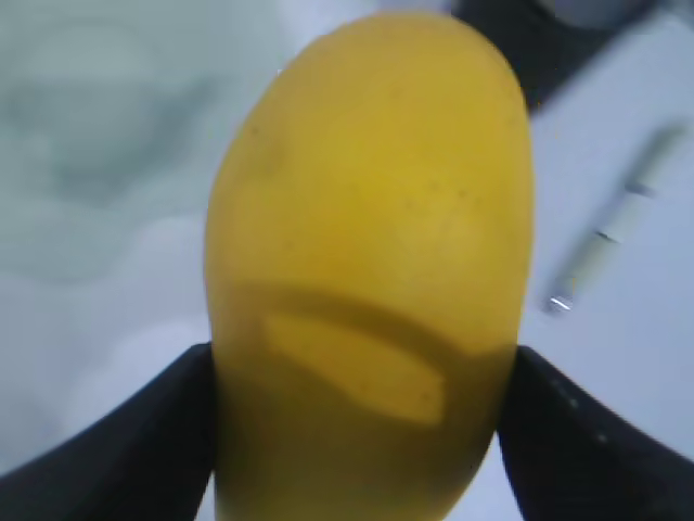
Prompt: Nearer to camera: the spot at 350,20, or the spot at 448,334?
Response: Looks like the spot at 448,334.

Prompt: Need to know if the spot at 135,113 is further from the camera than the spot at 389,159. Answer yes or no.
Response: yes

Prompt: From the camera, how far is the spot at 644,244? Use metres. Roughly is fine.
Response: 0.30 m or so.

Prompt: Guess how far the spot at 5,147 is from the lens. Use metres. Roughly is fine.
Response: The camera is 0.28 m from the spot at 5,147.

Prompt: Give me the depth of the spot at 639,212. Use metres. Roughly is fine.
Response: Maybe 0.31 m.

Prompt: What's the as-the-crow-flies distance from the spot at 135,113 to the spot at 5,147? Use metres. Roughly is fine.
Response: About 0.07 m.

